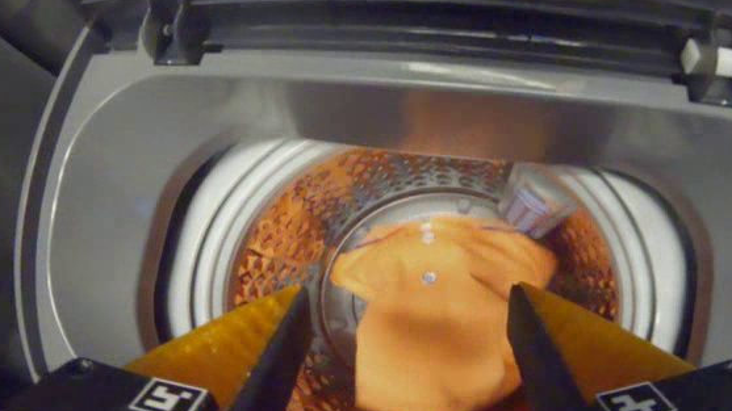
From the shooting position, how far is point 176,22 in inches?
5.90

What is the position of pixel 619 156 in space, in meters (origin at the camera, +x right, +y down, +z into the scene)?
(0.101, -0.019, 0.148)

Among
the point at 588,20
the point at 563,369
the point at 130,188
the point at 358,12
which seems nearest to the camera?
the point at 563,369

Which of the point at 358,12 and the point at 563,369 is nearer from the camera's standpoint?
the point at 563,369

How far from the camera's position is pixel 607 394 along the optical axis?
74 millimetres

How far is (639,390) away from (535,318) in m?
0.058

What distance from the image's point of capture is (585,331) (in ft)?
0.372

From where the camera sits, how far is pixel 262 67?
0.152m

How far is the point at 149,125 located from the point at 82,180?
0.052 meters

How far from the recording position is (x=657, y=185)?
15.2 cm

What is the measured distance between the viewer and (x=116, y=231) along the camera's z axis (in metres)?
0.201

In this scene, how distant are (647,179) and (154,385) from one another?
7.74 inches

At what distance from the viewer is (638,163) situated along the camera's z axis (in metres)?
0.148

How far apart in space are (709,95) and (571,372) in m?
0.112

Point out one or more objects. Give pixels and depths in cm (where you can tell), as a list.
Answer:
- orange garment (429, 334)
- grey top-loading washing machine (93, 176): 19.0 cm
- perforated metal drum (277, 242)

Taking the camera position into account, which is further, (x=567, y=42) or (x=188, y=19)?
(x=188, y=19)

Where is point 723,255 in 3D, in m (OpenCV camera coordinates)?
(0.142, 0.033, 0.126)

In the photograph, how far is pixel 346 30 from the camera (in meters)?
0.147
